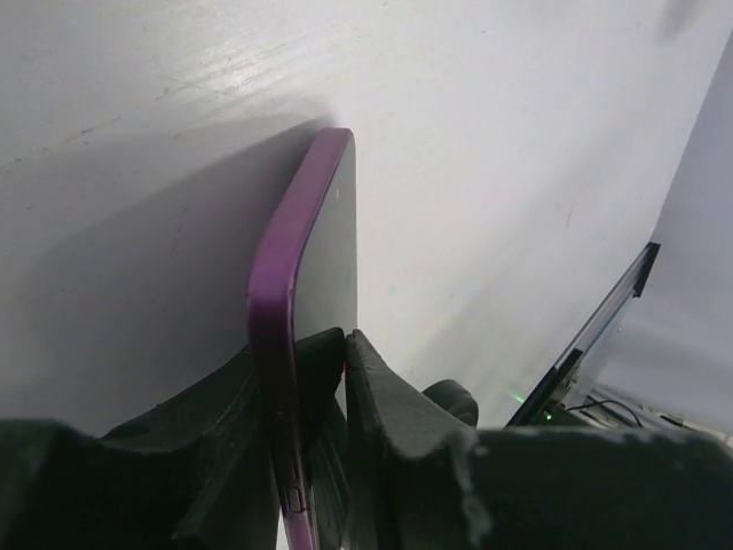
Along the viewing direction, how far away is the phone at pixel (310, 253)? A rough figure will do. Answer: 90 millimetres
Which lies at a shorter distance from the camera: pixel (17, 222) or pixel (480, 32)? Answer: Pixel (17, 222)
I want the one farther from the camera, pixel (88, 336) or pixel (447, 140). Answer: Pixel (447, 140)
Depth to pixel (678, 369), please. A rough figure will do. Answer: 754 millimetres
